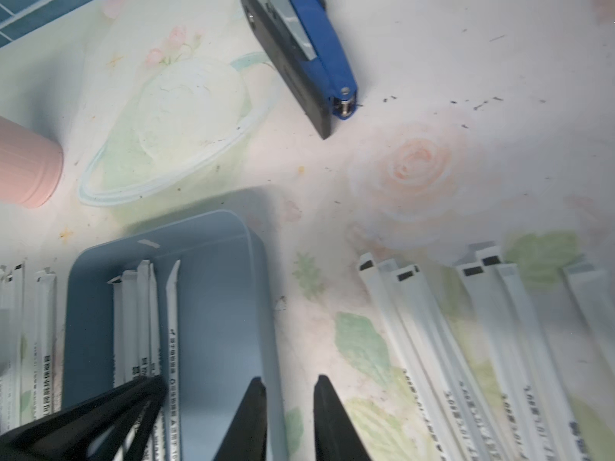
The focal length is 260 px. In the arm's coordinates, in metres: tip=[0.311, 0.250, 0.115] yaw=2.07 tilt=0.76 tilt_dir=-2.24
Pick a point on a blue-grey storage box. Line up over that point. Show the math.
Blue-grey storage box: at (227, 346)
Where the gripper would land: (333, 344)
Offset right in the picture ≈ -0.088 m
Offset up in the picture ≈ -0.007 m
Picture right, in the arm's axes = (cos(yaw), sin(yaw)) = (cos(2.07), sin(2.07)) = (-0.479, 0.878)
Picture up, in the arm's axes = (-sin(yaw), cos(yaw)) = (-0.878, -0.479)
Move = offset right × picture right + offset up × picture up = -0.088 × (-0.479, 0.878) + (-0.007) × (-0.878, -0.479) = (0.048, -0.074) m
Target = tip + move = (0.311, 0.250) + (0.048, -0.074) = (0.359, 0.176) m
Distance to move = √(0.048² + (-0.074)²) = 0.088 m
Lined up before moving (within 0.02 m)? 0.088 ≥ 0.02, so no
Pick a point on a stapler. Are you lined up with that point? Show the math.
Stapler: at (291, 26)
Where the gripper would land: (333, 344)
Offset right in the picture ≈ -0.022 m
Offset up in the picture ≈ 0.244 m
Picture right, in the arm's axes = (cos(yaw), sin(yaw)) = (cos(2.07), sin(2.07)) = (-0.479, 0.878)
Picture up, in the arm's axes = (-sin(yaw), cos(yaw)) = (-0.878, -0.479)
Move = offset right × picture right + offset up × picture up = -0.022 × (-0.479, 0.878) + 0.244 × (-0.878, -0.479) = (-0.204, -0.136) m
Target = tip + move = (0.311, 0.250) + (-0.204, -0.136) = (0.107, 0.114) m
Distance to move = √((-0.204)² + (-0.136)²) = 0.245 m
Lined up (within 0.02 m)? 0.245 ≥ 0.02, so no
